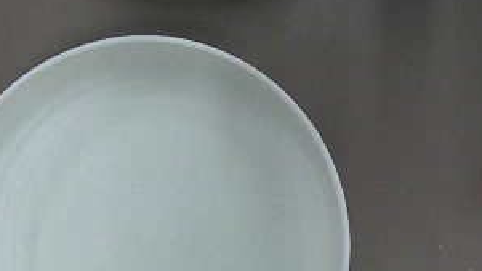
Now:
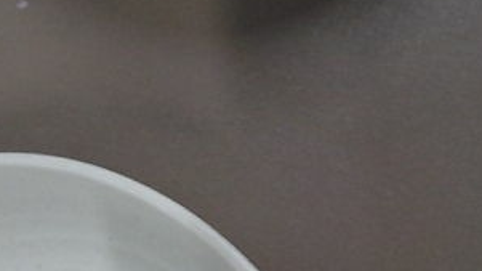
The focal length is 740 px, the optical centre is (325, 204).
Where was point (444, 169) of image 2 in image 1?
[310, 85]
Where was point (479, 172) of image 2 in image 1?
[329, 87]
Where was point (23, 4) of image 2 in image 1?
out of view
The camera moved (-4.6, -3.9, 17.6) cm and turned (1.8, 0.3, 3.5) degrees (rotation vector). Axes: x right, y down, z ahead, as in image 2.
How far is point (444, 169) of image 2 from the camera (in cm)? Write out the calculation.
Match in image 1: (310, 85)
Lens distortion: small
Without the rotation = (310, 85) rotated by (-1.8, -0.3, -3.5) degrees = (300, 110)
Parallax in x = 300 − 444 = -144 px
Pixels from centre = 300 − 325 = -25 px
Depth = (focal length × move right − pixels from centre × move ahead) ÷ parallax = (740 × (-4.6) − (-25) × 17.6) ÷ (-144) = (-3404 − (-440)) ÷ (-144) = -2964 ÷ (-144) = 20.6 cm
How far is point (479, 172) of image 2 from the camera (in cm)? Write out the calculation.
Match in image 1: (329, 87)
Lens distortion: small
Without the rotation = (329, 87) rotated by (-1.8, -0.3, -3.5) degrees = (319, 111)
Parallax in x = 319 − 479 = -160 px
Pixels from centre = 319 − 325 = -6 px
Depth = (focal length × move right − pixels from centre × move ahead) ÷ parallax = (740 × (-4.6) − (-6) × 17.6) ÷ (-160) = (-3404 − (-105.6)) ÷ (-160) = -3298.4 ÷ (-160) = 20.6 cm
